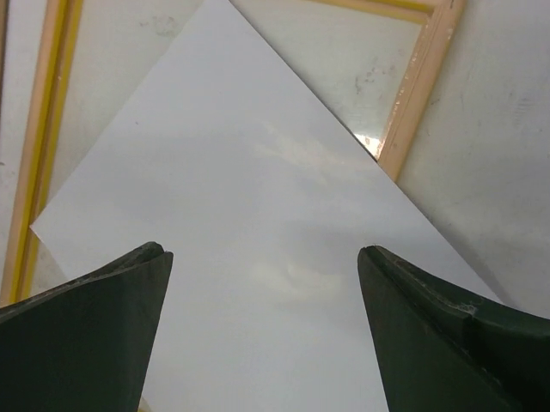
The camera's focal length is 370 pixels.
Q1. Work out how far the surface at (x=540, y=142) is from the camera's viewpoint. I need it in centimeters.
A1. 23.0 cm

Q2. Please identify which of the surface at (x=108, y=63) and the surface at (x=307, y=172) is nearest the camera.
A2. the surface at (x=307, y=172)

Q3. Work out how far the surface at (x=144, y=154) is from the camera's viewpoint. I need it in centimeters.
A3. 33.2 cm

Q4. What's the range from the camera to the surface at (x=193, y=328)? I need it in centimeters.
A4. 33.3 cm

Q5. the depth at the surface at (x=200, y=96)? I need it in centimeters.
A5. 30.6 cm

